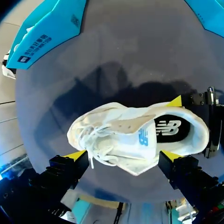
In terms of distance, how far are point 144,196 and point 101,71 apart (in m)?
0.437

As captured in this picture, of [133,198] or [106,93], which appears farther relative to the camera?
[133,198]

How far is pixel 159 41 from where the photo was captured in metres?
0.177

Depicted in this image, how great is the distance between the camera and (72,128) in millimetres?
205

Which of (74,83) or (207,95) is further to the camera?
(74,83)

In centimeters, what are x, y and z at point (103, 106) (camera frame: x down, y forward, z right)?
(-1.3, 22.8, -2.0)

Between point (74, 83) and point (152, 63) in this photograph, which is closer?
point (152, 63)

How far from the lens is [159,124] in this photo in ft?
0.556

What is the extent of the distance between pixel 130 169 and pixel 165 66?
21.9 centimetres

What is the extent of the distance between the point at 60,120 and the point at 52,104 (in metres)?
0.061

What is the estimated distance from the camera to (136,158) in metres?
0.133

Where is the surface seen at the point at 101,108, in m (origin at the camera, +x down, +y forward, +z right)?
(-0.008, 0.219, -0.023)

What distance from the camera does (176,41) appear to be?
162mm

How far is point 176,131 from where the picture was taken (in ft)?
0.517

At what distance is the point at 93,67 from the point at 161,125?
8.16 inches

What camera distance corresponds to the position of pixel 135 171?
0.116 meters

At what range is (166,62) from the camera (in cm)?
18.2
